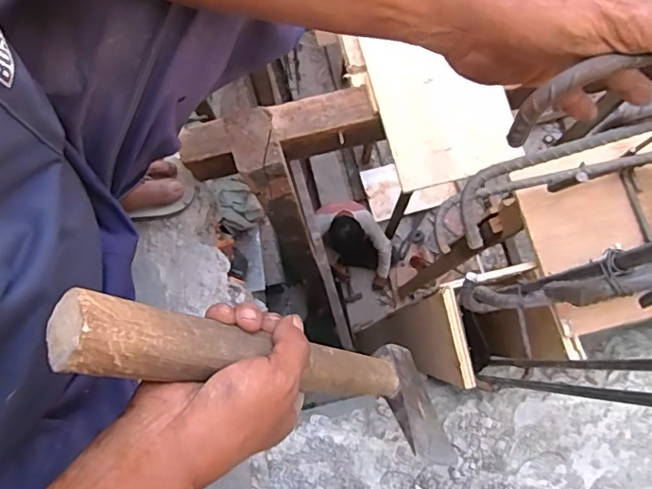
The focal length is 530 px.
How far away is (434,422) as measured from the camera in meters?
0.458

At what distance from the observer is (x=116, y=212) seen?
432 millimetres

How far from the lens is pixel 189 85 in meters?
0.400

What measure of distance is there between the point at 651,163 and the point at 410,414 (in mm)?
407

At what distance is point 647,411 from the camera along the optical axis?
63.0cm

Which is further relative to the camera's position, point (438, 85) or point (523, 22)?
point (438, 85)

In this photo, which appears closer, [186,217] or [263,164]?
[263,164]

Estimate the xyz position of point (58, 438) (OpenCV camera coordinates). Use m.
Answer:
(-0.179, 0.130, 0.355)

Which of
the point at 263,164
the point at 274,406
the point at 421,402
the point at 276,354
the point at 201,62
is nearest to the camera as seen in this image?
the point at 274,406

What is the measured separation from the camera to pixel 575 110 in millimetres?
368

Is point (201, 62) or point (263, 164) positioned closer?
point (201, 62)

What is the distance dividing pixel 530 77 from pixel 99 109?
0.972 ft

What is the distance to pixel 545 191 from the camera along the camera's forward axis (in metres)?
0.582

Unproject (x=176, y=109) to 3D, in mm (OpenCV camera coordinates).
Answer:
(-116, -104, 410)

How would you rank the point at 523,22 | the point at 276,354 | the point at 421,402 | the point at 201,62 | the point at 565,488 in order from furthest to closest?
the point at 565,488 → the point at 421,402 → the point at 201,62 → the point at 276,354 → the point at 523,22

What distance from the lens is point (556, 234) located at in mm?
593

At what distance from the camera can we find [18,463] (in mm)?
330

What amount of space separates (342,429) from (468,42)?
0.532 meters

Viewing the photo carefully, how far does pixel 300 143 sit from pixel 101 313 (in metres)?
0.452

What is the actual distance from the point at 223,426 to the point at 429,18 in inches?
9.47

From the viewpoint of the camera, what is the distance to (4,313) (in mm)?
278

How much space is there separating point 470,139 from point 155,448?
477 millimetres

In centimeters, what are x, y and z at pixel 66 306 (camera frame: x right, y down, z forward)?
(-12.8, 3.0, 26.1)
